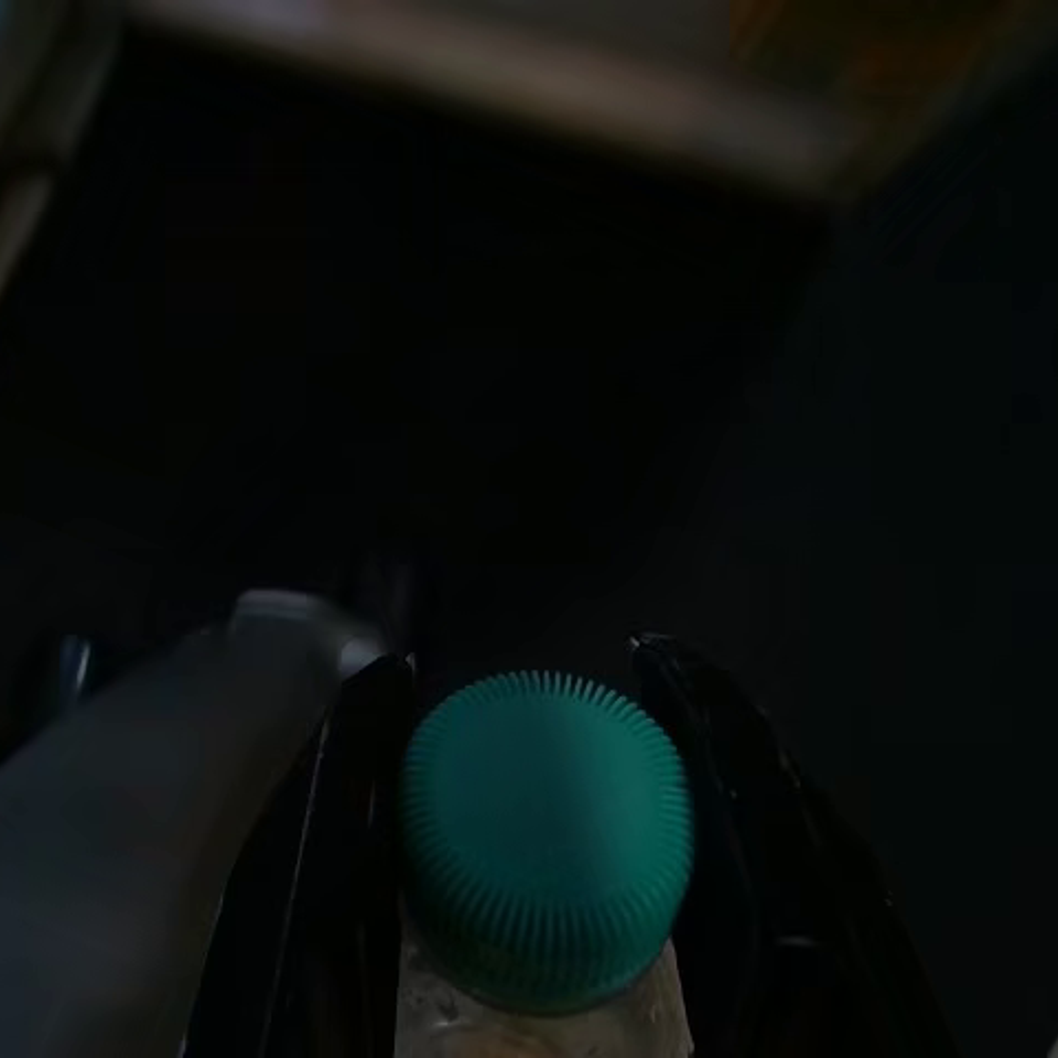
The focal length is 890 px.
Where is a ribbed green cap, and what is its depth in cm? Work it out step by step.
Location: (543, 799)
Edges: (546, 673), (546, 1012)
Size in pixels = 1012 − 673 = 339 px
Real size ≈ 2.9 cm
Distance = focal length × real size ÷ size in pixels = 890 × 2.9 ÷ 339 = 7.6 cm
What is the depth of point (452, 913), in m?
0.073
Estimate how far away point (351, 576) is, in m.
0.598
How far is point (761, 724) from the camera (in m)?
0.083
